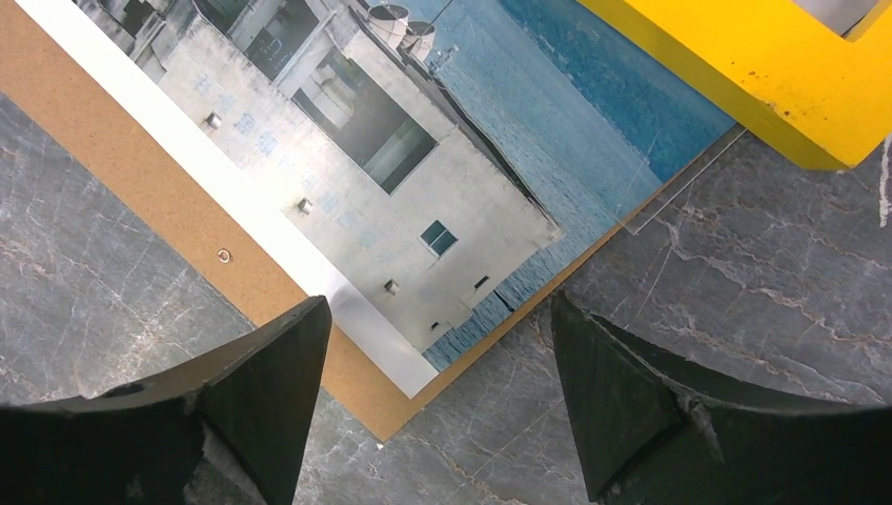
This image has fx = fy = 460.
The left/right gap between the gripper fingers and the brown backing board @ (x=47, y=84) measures 5.4 in left.
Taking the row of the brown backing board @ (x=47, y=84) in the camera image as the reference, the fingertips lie below it.
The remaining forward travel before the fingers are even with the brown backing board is 2.5 in.
